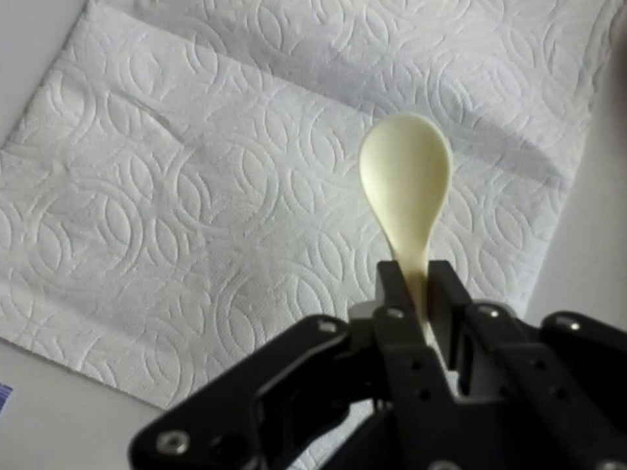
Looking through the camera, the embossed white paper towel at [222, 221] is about 24.1 cm away.
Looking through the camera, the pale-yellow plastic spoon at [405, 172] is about 18.7 cm away.
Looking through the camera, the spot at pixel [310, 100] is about 25.2 cm away.
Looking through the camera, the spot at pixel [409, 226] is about 17.9 cm away.
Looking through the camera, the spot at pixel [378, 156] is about 19.3 cm away.
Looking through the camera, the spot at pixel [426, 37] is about 25.8 cm away.
